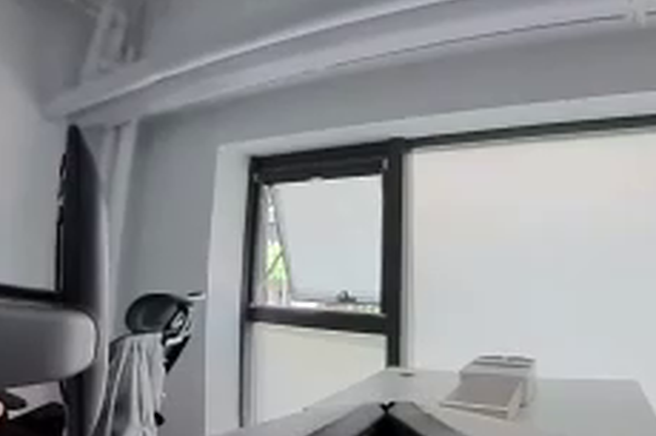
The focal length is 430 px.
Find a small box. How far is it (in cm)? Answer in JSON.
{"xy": [489, 383], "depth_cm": 113.3}
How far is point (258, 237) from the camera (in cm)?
233.5
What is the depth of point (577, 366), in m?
1.628
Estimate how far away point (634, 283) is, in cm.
159.3
